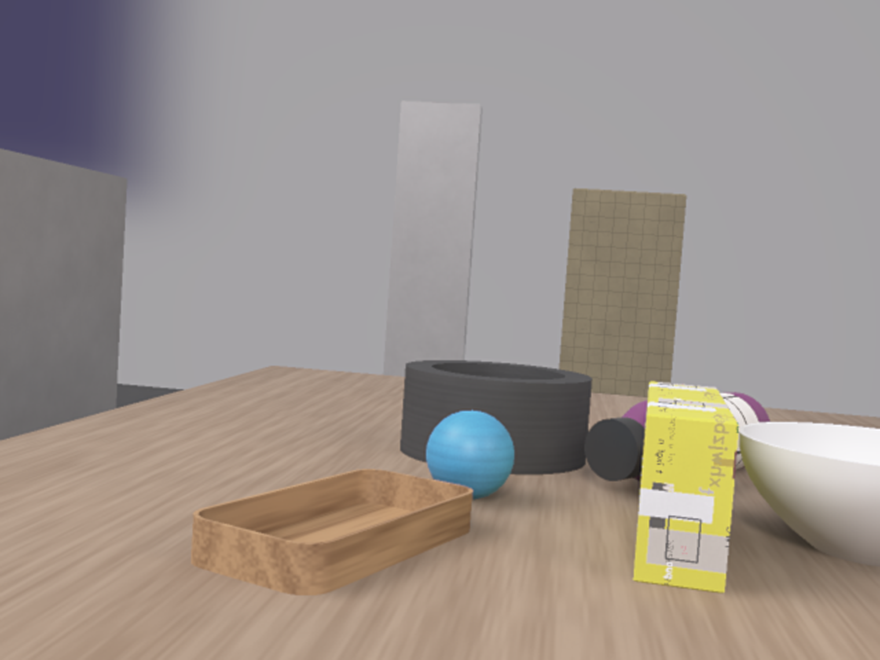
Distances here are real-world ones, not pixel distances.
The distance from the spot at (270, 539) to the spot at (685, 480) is 5.5 in.
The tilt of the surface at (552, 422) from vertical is 0°.
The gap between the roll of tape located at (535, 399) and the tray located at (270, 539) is 3.7 in.
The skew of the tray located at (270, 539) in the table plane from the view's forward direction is 30°.
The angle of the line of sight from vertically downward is 87°.
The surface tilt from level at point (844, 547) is 38°.
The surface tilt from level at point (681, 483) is 90°.
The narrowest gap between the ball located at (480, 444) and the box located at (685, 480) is 2.2 in.
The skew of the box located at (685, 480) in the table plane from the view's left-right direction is 77°.
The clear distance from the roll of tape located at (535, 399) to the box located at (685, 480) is 2.7 in.
